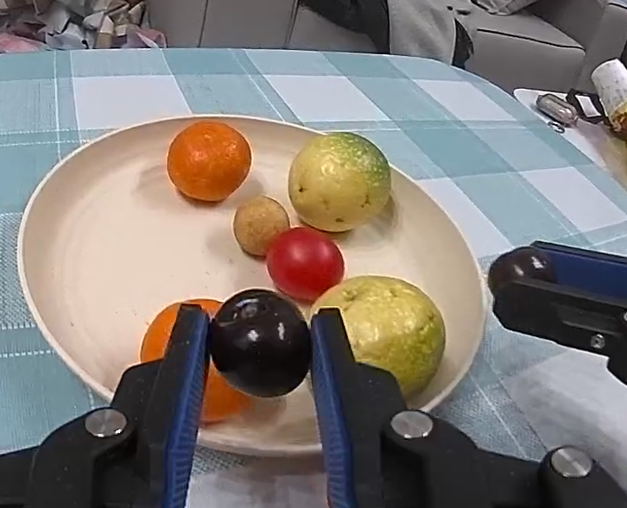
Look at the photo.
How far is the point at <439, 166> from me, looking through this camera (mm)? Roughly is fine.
352
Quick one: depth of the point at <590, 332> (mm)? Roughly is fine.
146
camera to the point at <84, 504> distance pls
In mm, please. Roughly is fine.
63
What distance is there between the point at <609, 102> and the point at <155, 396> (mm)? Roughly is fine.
838
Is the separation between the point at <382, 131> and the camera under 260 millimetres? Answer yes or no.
No.
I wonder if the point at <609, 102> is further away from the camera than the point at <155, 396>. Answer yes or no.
Yes.
